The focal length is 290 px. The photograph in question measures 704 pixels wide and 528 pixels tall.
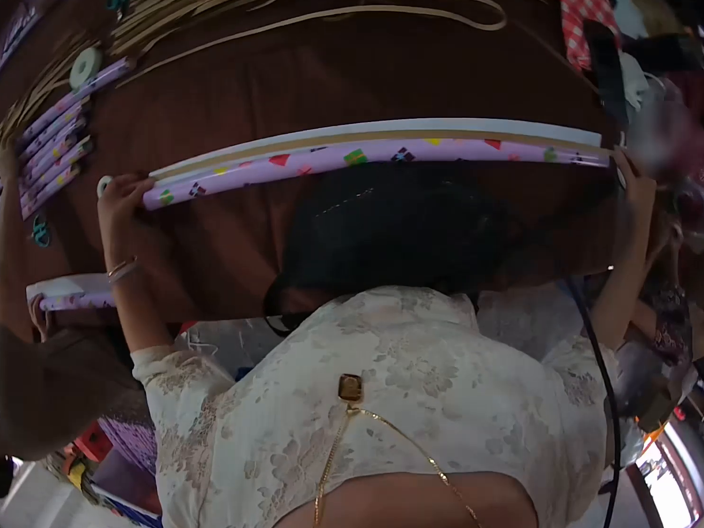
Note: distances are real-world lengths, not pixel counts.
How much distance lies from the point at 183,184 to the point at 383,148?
0.873 feet

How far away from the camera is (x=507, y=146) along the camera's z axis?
0.30m

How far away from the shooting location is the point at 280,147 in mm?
326

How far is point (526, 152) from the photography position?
30.5 centimetres

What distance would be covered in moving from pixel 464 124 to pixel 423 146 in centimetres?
6.2

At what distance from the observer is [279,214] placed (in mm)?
368

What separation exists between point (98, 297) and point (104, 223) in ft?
0.71

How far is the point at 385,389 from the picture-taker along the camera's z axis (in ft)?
0.70

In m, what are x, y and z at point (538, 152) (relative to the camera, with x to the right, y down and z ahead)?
(0.246, -0.147, 0.303)

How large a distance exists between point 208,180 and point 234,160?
43 mm

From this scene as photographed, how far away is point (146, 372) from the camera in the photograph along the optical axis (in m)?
0.29

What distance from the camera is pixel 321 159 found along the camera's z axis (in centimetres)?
32.1

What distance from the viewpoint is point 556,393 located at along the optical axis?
0.646ft

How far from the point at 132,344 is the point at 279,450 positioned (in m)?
0.30

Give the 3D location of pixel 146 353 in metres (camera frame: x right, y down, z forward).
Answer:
(-0.275, 0.119, 0.305)

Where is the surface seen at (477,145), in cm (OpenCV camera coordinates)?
(15.5, -14.5, 31.1)

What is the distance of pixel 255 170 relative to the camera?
0.33 m
